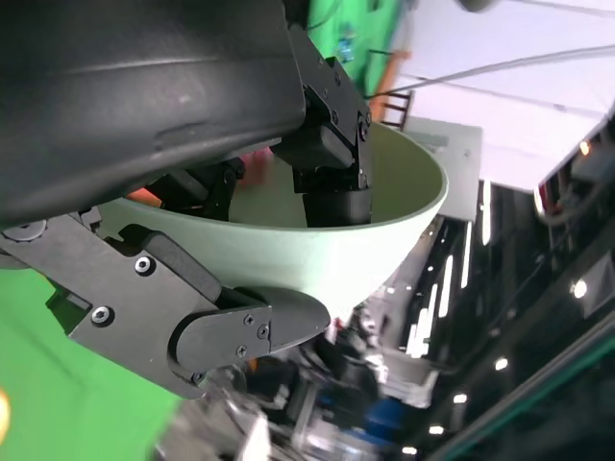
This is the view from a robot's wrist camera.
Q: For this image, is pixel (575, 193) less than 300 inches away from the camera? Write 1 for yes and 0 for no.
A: 1
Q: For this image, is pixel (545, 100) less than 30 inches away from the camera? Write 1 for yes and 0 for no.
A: 0
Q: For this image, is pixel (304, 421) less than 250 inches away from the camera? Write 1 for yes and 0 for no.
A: 1
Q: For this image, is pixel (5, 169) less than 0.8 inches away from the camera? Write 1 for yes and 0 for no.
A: 0
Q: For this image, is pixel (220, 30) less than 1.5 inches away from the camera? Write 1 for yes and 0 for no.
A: 0
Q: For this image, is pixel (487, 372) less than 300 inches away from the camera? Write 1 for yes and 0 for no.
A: 1
